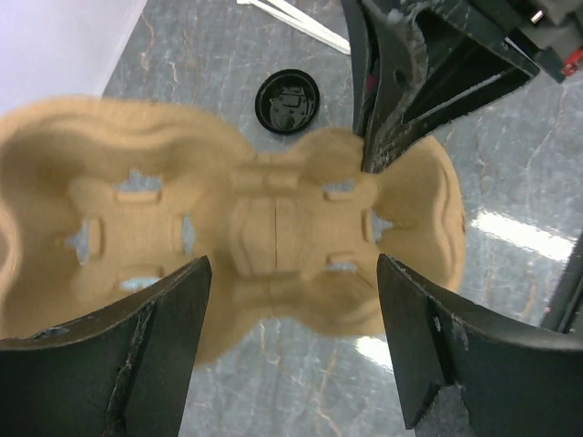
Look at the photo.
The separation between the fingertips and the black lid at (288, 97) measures 15.2 in.
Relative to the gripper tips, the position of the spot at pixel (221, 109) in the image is higher.
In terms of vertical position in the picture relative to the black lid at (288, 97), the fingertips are further down.
